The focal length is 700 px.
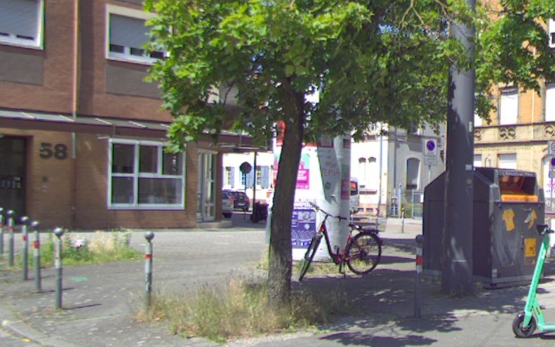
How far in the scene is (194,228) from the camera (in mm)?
25977

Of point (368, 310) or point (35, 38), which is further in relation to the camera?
point (35, 38)

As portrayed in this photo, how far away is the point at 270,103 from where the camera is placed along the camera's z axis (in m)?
9.41

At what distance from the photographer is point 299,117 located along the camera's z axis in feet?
32.8

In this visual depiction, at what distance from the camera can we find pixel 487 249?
9879 millimetres

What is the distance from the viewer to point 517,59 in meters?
10.9

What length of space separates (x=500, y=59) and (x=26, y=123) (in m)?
14.9

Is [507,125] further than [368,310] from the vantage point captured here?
Yes

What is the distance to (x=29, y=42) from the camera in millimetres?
23405

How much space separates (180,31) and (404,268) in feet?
20.1

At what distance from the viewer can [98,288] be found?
10424 millimetres

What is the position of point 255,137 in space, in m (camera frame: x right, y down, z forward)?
(-0.21, -0.37, 7.87)

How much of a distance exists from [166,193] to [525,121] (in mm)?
17714

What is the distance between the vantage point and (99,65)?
24257 millimetres

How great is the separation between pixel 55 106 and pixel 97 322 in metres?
16.7

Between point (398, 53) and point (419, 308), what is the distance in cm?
318

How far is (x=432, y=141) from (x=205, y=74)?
1465 inches

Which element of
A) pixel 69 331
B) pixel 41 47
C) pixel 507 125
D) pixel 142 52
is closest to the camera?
pixel 69 331

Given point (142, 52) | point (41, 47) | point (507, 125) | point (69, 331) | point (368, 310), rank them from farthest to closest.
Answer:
point (507, 125) > point (41, 47) > point (142, 52) > point (368, 310) > point (69, 331)

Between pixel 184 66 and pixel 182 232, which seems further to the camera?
pixel 182 232

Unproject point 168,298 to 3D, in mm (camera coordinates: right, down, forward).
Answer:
(-1190, 1383, 8367)

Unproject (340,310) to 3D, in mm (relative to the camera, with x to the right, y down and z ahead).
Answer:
(759, 1571, 8276)

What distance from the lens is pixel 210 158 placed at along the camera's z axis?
28508mm
